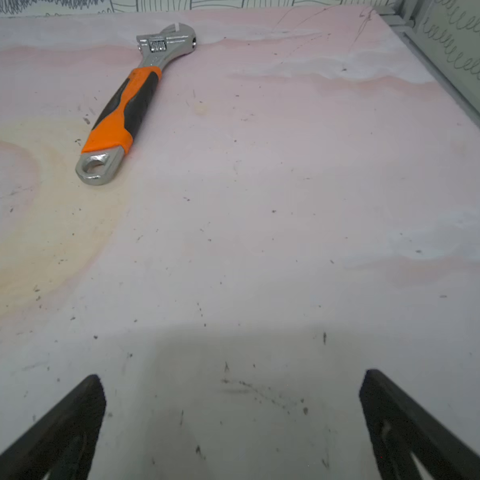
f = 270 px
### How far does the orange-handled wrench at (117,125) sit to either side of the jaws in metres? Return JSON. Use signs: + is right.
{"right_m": -0.079}

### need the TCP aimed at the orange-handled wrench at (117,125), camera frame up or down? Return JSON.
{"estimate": "up"}

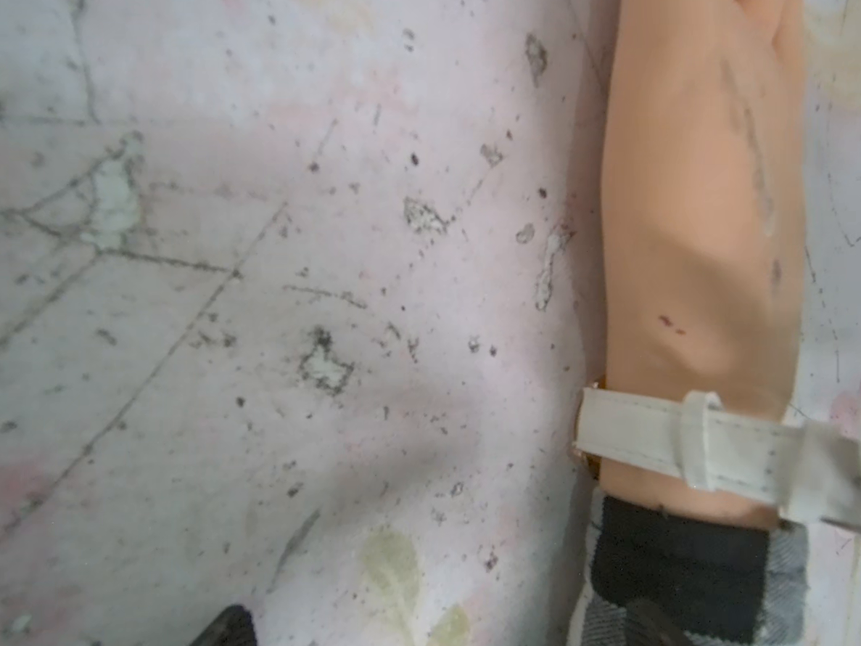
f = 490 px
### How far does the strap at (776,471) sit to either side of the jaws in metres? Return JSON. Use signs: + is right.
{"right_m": 0.073}

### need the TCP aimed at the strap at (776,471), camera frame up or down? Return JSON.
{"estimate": "up"}

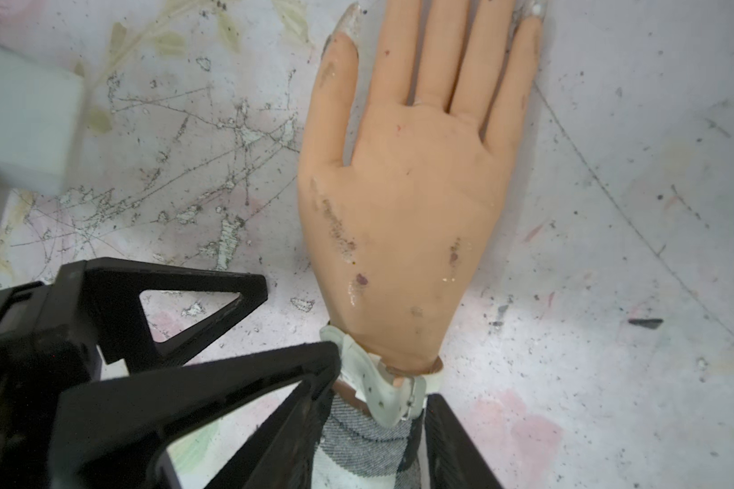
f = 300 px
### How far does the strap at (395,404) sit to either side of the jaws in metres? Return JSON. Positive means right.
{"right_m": 0.010}

